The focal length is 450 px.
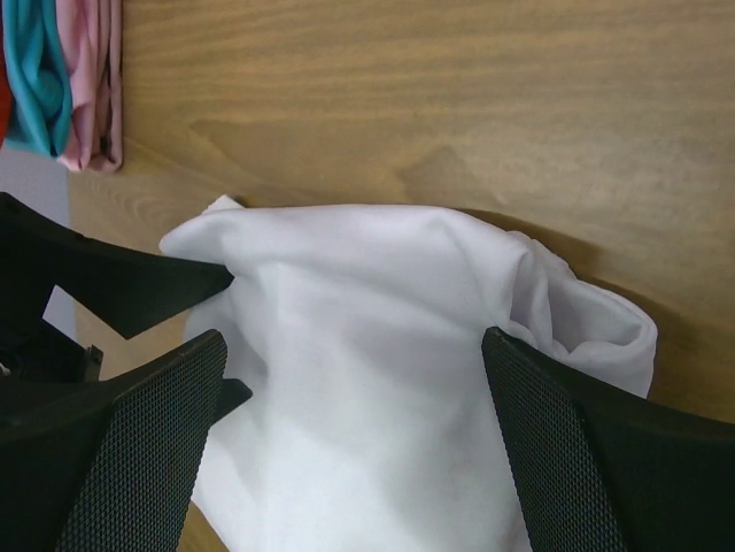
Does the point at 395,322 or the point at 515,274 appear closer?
the point at 515,274

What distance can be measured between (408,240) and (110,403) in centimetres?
10.6

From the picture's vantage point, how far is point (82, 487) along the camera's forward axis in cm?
7.6

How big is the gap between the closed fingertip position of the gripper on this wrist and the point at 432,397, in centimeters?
3.6

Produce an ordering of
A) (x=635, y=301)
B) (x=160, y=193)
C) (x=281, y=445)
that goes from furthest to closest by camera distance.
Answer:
(x=160, y=193)
(x=281, y=445)
(x=635, y=301)

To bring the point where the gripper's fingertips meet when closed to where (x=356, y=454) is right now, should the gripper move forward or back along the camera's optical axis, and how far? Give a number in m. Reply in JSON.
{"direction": "forward", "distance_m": 0.023}

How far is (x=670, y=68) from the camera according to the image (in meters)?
0.11

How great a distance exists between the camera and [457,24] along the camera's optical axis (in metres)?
0.15

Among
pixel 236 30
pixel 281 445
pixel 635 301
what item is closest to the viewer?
pixel 635 301

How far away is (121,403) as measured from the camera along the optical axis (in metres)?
0.09

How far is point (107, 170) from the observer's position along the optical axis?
0.40 m

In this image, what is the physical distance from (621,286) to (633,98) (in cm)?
5.0

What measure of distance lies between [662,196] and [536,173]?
0.04 m

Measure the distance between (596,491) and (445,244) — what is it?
0.299 ft

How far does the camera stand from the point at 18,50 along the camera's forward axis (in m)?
0.32

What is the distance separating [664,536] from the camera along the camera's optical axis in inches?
2.44

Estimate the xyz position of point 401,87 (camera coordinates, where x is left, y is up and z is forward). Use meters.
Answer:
(-0.012, 0.072, 0.171)

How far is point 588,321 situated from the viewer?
0.414ft

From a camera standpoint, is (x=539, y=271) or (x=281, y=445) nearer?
(x=539, y=271)

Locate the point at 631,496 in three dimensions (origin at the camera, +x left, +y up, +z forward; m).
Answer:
(-0.038, -0.032, 0.065)

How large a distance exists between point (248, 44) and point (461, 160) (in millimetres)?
152

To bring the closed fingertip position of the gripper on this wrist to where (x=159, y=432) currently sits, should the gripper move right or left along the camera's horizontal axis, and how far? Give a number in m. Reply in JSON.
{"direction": "left", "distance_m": 0.042}

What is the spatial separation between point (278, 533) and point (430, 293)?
0.13 metres

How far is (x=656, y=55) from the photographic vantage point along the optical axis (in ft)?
0.37

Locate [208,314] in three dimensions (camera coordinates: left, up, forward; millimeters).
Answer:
(96, -21, 266)

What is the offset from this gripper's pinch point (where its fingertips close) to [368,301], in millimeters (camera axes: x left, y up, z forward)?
(-5, 11, 28)

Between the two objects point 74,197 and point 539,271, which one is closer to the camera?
point 539,271
